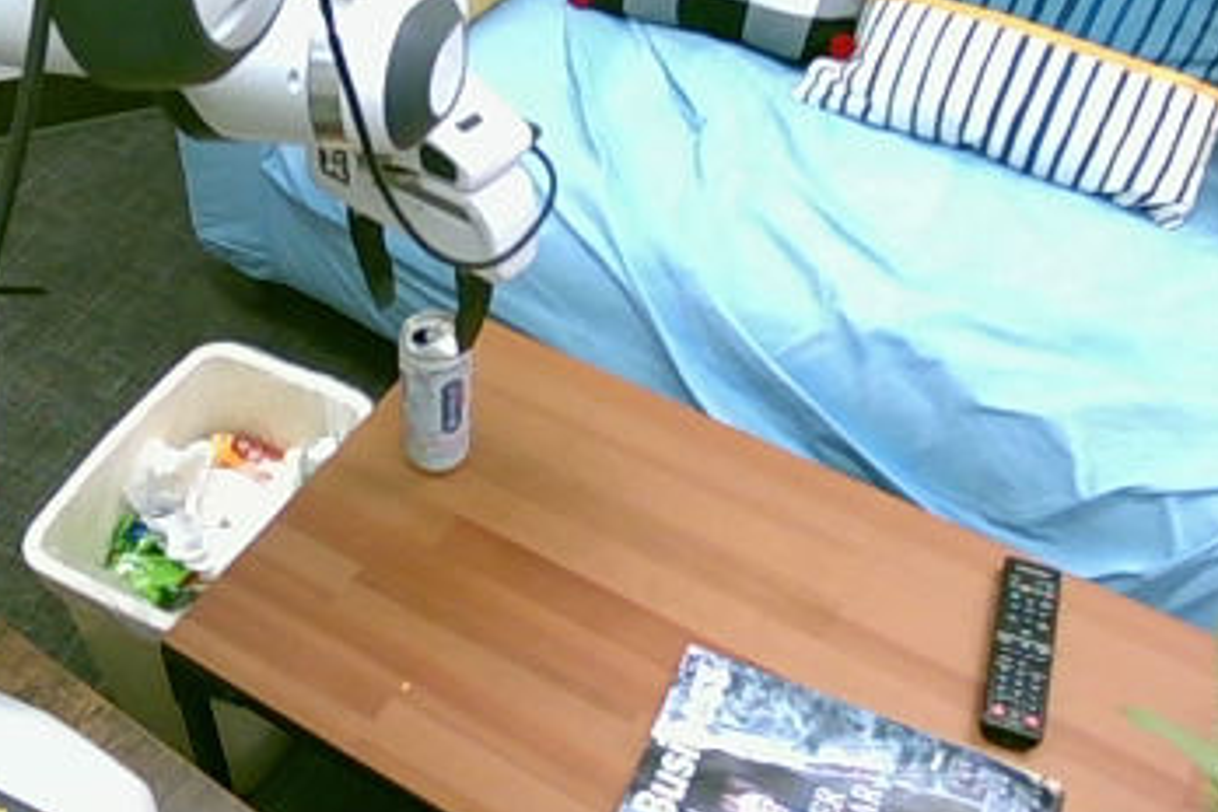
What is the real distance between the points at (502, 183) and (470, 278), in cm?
9.0
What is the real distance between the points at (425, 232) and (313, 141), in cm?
17.2
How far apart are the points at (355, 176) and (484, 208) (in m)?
0.141
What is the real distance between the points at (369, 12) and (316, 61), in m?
0.041
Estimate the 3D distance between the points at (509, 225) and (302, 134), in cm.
17.0
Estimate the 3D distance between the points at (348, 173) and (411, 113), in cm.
22.1
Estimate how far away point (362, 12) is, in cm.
78.0
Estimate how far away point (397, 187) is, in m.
0.968
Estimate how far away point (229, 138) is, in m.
0.835
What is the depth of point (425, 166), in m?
0.901
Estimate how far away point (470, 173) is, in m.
0.880
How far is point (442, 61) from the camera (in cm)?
79.8
